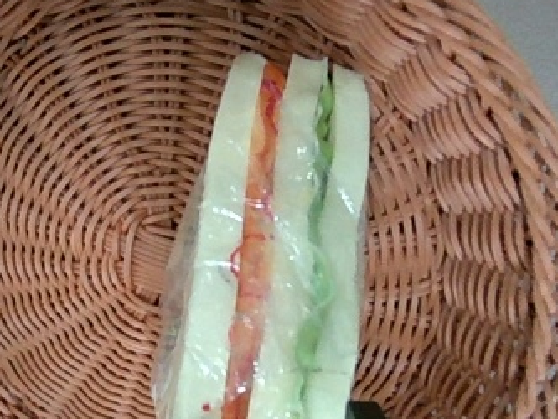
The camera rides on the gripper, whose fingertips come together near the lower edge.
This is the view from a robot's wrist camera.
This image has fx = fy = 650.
Query: The round reddish-brown basket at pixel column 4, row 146, left or right of the fingertips, and how much? Use a full sentence.
Result: Laterally, the round reddish-brown basket lies away from the gripper tips by 7.4 cm left.
Query: Measured only along the gripper's pointing direction, how far away from the fingertips is the round reddish-brown basket? Use a full sentence.
Result: The approach-axis offset between the TCP and the round reddish-brown basket is 12.6 cm.
Query: Does the hand have to go higher or lower in its camera image to point at the round reddish-brown basket? Use a full sentence.
Result: Judging by the wrist camera, the tool tip reaches alignment with the round reddish-brown basket by moving up.
